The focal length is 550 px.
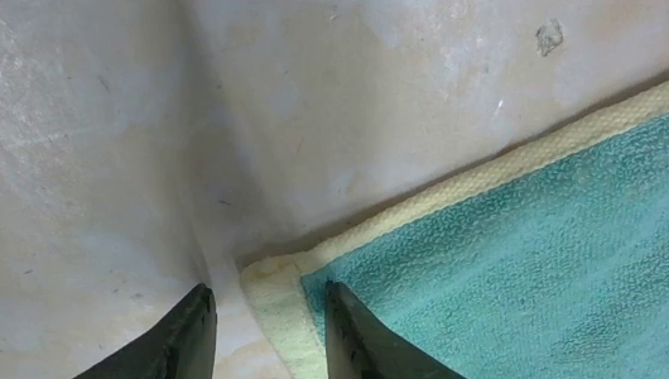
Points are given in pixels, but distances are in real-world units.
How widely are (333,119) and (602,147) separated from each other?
0.07 meters

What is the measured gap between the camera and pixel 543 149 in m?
0.14

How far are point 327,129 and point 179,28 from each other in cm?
3.8

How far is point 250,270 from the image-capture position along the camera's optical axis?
0.14m

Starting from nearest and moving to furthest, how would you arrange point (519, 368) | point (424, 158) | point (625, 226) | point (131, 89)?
1. point (131, 89)
2. point (424, 158)
3. point (625, 226)
4. point (519, 368)

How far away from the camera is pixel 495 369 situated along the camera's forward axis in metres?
0.19

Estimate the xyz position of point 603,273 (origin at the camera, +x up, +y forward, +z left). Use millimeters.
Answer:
(-25, 170, -79)

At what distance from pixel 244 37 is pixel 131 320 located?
0.275 ft

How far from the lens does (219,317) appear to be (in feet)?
0.49

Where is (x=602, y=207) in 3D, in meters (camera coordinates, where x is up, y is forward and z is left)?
(-0.005, 0.155, -0.071)

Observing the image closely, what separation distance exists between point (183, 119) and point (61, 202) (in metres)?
0.04

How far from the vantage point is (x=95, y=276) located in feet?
0.43

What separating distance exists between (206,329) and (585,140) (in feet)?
0.33

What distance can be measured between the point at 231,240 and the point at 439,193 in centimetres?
5.4

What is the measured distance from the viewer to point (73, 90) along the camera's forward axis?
4.18 inches

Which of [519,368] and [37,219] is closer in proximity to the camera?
[37,219]

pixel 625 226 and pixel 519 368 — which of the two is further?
pixel 519 368

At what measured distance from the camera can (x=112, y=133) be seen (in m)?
0.11

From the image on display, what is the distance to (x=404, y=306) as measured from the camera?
16.1cm

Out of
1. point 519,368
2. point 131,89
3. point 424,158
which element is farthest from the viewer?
point 519,368

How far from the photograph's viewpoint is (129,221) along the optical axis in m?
0.13

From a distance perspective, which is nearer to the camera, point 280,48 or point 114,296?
point 280,48

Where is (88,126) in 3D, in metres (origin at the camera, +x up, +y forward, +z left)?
(0.013, 0.111, 0.052)
